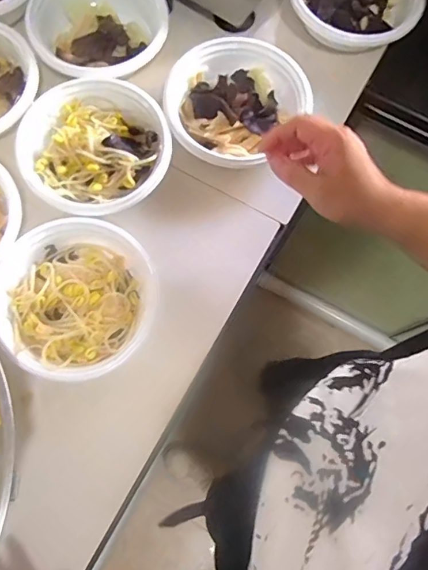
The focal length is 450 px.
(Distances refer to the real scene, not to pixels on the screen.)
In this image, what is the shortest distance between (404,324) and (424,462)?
1.072 meters

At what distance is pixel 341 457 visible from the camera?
0.789 ft

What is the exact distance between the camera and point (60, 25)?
21.42 inches

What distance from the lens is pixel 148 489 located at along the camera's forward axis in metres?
1.118

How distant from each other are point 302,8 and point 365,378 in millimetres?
458

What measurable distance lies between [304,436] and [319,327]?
1030 mm

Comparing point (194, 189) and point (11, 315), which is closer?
point (11, 315)

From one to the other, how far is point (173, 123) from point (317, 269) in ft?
2.638

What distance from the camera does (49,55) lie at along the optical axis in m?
0.504

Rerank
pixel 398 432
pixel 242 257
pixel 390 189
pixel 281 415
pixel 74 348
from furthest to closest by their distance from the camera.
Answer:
1. pixel 281 415
2. pixel 242 257
3. pixel 74 348
4. pixel 390 189
5. pixel 398 432

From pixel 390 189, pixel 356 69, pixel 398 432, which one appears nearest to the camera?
pixel 398 432

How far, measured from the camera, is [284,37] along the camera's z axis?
0.590 m

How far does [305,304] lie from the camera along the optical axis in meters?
1.265

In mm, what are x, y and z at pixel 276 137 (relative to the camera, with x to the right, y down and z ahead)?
(51, -122, 384)

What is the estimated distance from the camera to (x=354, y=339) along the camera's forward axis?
125.8 cm

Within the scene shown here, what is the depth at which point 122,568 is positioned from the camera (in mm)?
1080

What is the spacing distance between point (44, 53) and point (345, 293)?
938 millimetres

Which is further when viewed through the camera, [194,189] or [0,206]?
[194,189]

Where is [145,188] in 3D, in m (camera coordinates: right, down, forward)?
(-0.071, -0.099, 0.467)

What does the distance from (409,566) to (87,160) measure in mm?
428

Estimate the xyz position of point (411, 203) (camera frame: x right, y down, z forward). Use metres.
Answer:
(0.149, -0.061, 0.355)

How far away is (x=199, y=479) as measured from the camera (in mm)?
1084

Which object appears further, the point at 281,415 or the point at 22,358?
the point at 281,415
